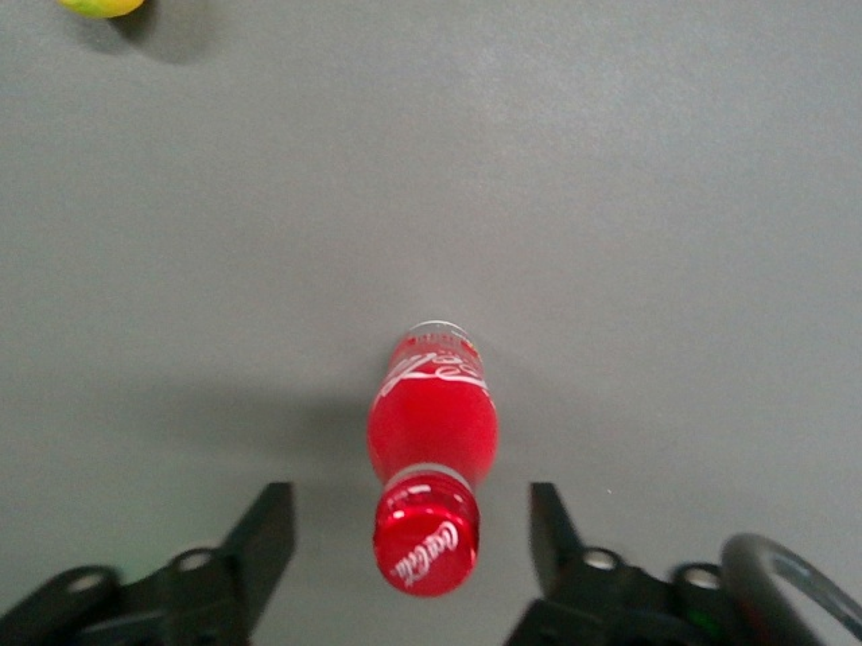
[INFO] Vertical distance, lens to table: 299 mm
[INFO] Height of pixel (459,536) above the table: 186 mm
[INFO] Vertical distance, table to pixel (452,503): 182 mm
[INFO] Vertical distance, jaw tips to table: 156 mm
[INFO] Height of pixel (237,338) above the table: 0 mm
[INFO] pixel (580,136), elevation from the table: 0 mm
